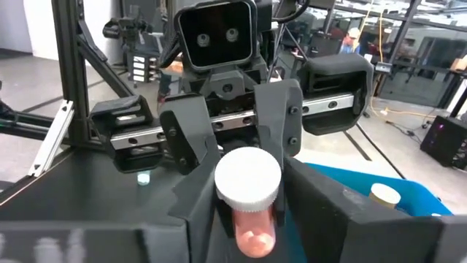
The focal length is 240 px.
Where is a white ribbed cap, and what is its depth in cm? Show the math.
Location: (246, 172)
Endpoints: (248, 147), (248, 211)
Size in the image = 211 - 147 = 64 px
Real size ~ 2.5 cm
Distance from the camera = focal length * real size / size in the image = 240 * 2.5 / 64 = 9.4 cm
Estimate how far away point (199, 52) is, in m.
0.156
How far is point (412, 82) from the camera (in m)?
4.342
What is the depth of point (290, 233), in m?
0.390
